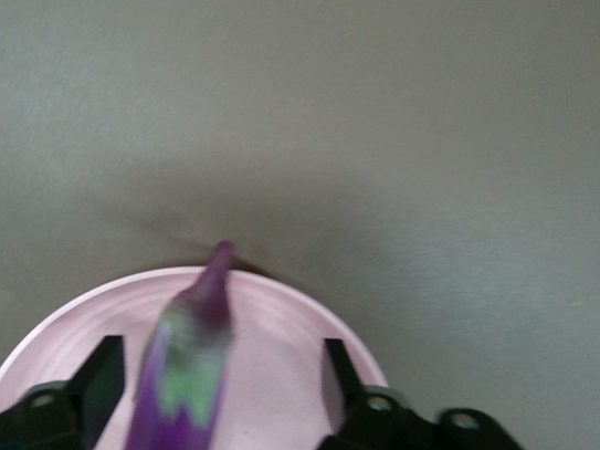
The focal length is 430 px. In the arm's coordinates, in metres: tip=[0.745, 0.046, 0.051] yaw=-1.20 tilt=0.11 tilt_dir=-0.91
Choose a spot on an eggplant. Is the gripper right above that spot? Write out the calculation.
Eggplant: pixel (186, 375)
Going straight down, the gripper lands at: (222, 365)
Gap right in the image: about -0.015 m
Gap up in the image: about -0.002 m
Image right, in the arm's axes = (cos(yaw), sin(yaw)) = (cos(-1.20), sin(-1.20)) = (0.362, -0.932)
Image up, in the arm's axes = (-sin(yaw), cos(yaw)) = (0.932, 0.362)
Move = gap right * image right + gap up * image up = -0.015 * (0.362, -0.932) + (-0.002) * (0.932, 0.362) = (-0.007, 0.013) m
Goal = tip + move = (0.745, 0.046) + (-0.007, 0.013) = (0.738, 0.059) m
Distance to move = sqrt((-0.007)^2 + 0.013^2) = 0.015 m
Lined up (within 0.02 m)? 0.015 < 0.02, so yes
